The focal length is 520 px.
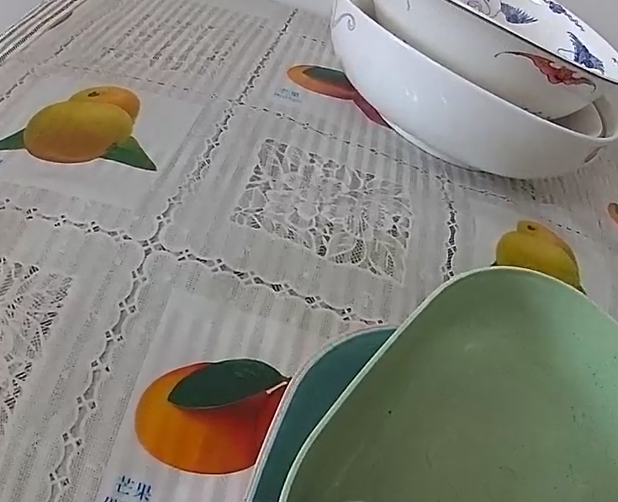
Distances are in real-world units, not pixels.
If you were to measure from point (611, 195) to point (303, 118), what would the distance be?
255 millimetres

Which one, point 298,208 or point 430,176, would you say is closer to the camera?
point 298,208

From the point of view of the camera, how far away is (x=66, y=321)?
0.17 m

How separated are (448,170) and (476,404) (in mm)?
189

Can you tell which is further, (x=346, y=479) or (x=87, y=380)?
(x=87, y=380)

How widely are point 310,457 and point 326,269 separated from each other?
0.397 feet

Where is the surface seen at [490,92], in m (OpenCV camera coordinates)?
(0.084, -0.079, 0.230)

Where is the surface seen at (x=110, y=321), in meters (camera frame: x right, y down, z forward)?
(-0.071, 0.023, 0.176)

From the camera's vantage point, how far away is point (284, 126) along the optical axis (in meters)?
0.28

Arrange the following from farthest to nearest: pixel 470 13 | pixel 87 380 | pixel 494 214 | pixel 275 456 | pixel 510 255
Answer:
pixel 494 214 > pixel 510 255 > pixel 470 13 > pixel 87 380 > pixel 275 456

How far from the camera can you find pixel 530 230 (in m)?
0.27

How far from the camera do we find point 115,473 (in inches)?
5.60

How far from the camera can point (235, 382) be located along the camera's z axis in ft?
0.57

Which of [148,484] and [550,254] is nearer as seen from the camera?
[148,484]

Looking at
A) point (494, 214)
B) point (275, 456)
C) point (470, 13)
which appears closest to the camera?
point (275, 456)

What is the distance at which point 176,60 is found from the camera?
0.30m

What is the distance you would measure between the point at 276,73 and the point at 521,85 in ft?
0.48

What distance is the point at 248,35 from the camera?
13.55 inches

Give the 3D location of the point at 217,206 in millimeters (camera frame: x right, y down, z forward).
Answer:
(-40, -20, 226)

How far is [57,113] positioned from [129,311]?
0.13 metres

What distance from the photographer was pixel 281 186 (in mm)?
246

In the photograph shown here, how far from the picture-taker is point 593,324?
144mm

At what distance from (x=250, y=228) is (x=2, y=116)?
5.99 inches
